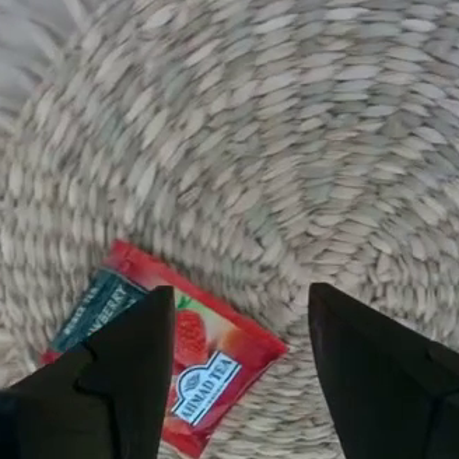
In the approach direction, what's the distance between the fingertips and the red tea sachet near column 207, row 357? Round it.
2 inches
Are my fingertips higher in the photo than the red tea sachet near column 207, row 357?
yes
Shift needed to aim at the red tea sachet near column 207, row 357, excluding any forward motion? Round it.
left: 0 inches, down: 2 inches
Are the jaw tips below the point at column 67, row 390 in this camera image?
no
